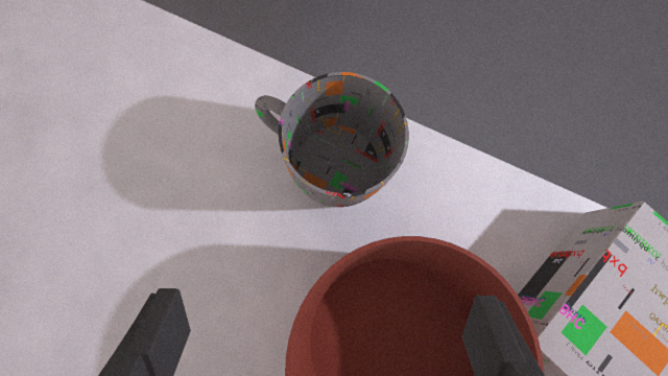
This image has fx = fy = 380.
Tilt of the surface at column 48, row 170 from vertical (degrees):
90 degrees
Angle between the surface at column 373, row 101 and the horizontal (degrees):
89 degrees
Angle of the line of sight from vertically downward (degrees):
12 degrees
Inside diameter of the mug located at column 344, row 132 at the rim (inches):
3 inches
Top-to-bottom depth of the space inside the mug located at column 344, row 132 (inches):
3 inches
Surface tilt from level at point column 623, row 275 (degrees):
0 degrees
